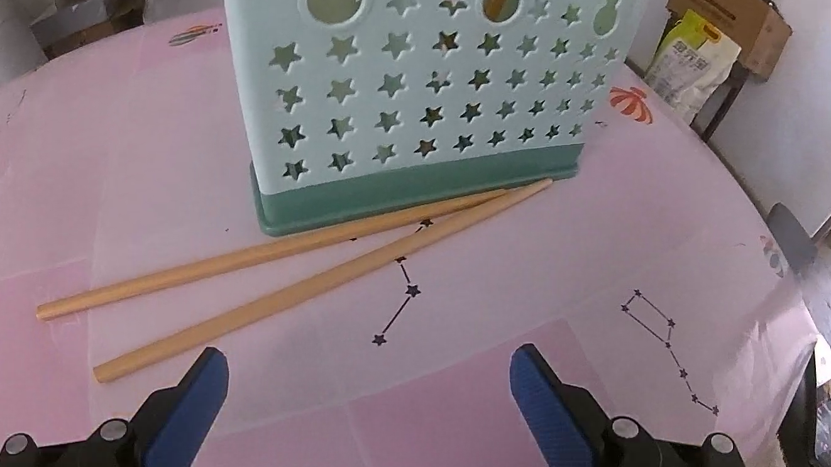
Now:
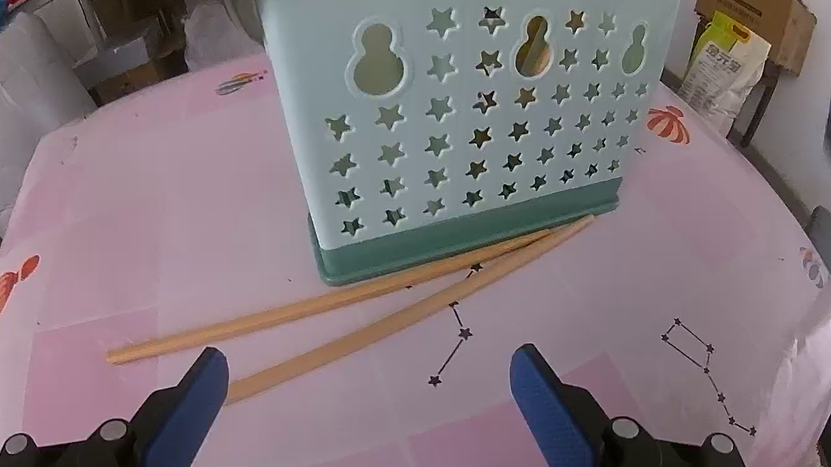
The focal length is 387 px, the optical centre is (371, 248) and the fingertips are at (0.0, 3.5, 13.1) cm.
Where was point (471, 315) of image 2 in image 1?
[420, 272]
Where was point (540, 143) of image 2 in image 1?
[501, 95]
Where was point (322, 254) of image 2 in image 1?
[262, 202]
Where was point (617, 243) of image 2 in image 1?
[575, 210]
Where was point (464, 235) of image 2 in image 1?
[414, 188]
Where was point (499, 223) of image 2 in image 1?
[452, 178]
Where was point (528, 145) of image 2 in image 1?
[489, 96]
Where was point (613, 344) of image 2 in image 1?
[571, 312]
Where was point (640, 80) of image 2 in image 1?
[611, 44]
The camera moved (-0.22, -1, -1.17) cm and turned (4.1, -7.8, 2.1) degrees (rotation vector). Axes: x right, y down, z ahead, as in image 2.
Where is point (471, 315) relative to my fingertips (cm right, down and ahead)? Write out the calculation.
In image 1: (420, 272)
Lens distortion: too large to triangulate
Depth ~ 16.8 cm
Right of the camera ~ 4.5 cm
Down from the camera ~ 3.0 cm
From the fingertips = (right, down, depth) - fingertips = (4.5, 3.0, 16.8) - (0.0, 3.5, 13.1) = (4.5, -0.5, 3.7) cm
Is that point where the fingertips would close? no
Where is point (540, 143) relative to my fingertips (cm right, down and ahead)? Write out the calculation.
In image 1: (501, 95)
Lens distortion: too large to triangulate
Depth ~ 15.4 cm
Right of the camera ~ 7.4 cm
Down from the camera ~ -4.6 cm
From the fingertips = (right, down, depth) - fingertips = (7.4, -4.6, 15.4) - (0.0, 3.5, 13.1) = (7.4, -8.1, 2.3) cm
Is that point where the fingertips would close? no
